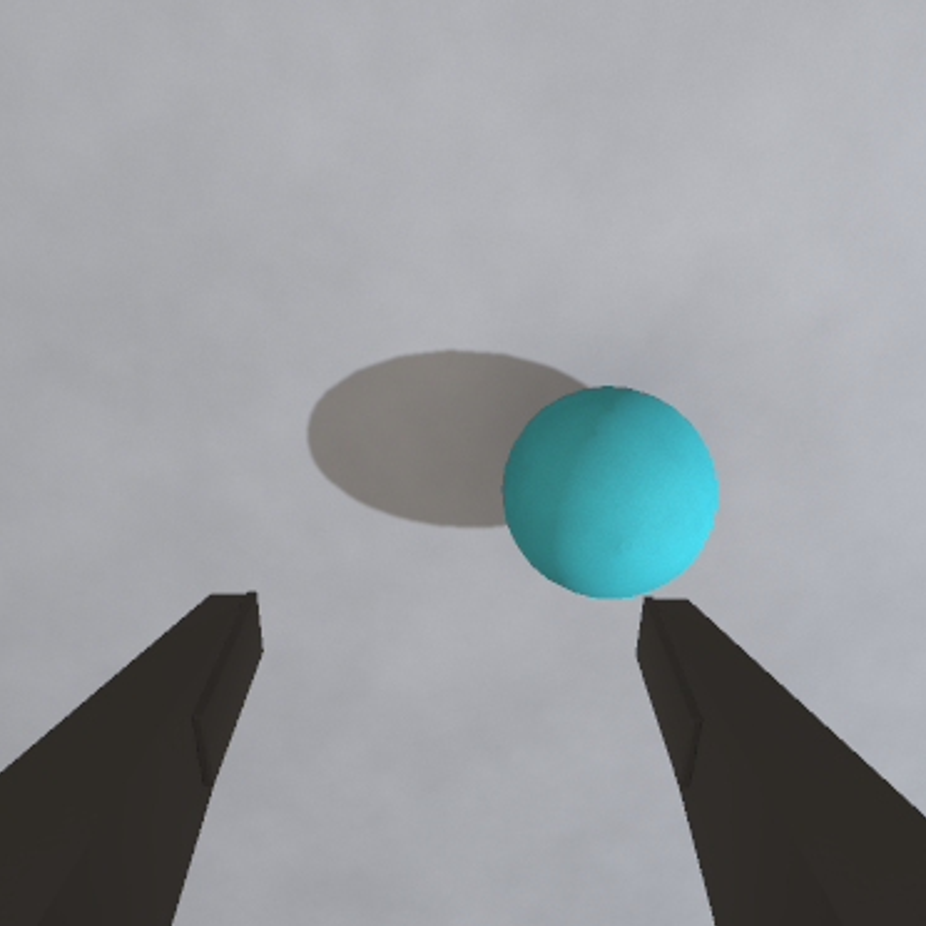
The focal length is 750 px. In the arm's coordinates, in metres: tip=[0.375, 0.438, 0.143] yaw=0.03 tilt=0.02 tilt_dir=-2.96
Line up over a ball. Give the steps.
Ball: at (608, 491)
Going straight down, the gripper lands at: (462, 359)
Offset right in the image ~ 0.041 m
Offset up in the image ~ -0.018 m
Image right, in the arm's axes = (cos(yaw), sin(yaw)) = (cos(0.03), sin(0.03)) = (1.000, 0.030)
Image up, in the arm's axes = (-sin(yaw), cos(yaw)) = (-0.030, 1.000)
Move = offset right * image right + offset up * image up = 0.041 * (1.000, 0.030) + (-0.018) * (-0.030, 1.000) = (0.042, -0.017) m
Target = tip + move = (0.375, 0.438) + (0.042, -0.017) = (0.417, 0.421) m
Length of the move = sqrt(0.042**2 + (-0.017)**2) = 0.045 m
Lined up before moving (within 0.02 m)? 0.045 >= 0.02, so no
